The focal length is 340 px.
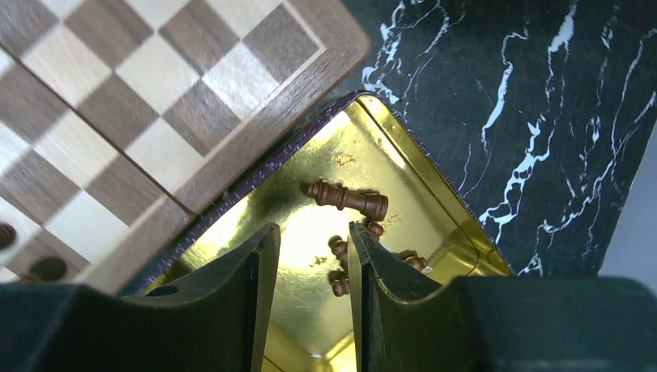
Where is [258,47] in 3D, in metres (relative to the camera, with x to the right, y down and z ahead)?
(-0.038, -0.077, 0.182)

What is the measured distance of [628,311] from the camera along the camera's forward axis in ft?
0.10

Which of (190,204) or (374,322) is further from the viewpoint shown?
(190,204)

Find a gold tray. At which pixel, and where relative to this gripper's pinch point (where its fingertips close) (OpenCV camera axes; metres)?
(373, 148), offset (0.037, -0.045, 0.076)

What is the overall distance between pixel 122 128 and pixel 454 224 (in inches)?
8.76

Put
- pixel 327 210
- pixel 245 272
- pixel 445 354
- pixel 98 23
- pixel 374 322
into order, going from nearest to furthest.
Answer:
1. pixel 445 354
2. pixel 374 322
3. pixel 245 272
4. pixel 98 23
5. pixel 327 210

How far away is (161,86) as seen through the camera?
17.6cm

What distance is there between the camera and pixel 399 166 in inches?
9.13

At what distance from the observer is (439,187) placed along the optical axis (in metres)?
0.22

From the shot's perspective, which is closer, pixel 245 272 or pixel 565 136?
pixel 245 272

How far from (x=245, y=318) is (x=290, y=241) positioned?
5.53 inches

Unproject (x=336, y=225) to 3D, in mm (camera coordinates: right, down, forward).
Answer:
(5, 25, 234)

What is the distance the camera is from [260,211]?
0.22m

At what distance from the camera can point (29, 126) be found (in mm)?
168

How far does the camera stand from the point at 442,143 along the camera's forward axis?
0.24 metres

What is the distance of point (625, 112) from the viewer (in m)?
0.27

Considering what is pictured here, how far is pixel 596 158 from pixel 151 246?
1.091ft

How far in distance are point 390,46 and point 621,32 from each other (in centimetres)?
18.3
